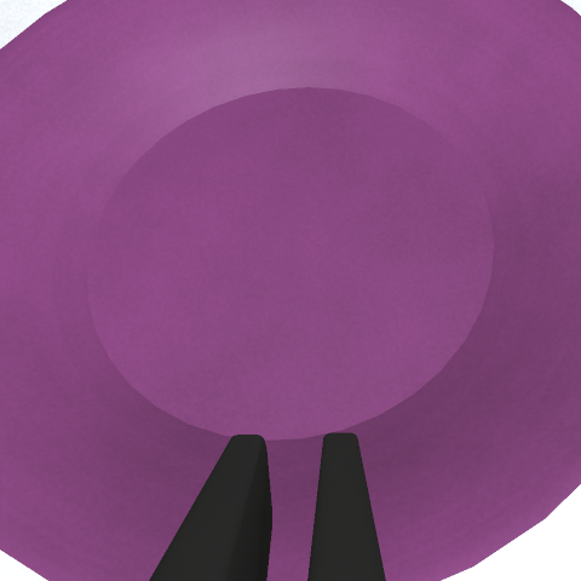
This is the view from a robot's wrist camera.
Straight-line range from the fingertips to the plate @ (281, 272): 6.0 cm.
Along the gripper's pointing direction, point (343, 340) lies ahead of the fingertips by 4.7 cm.
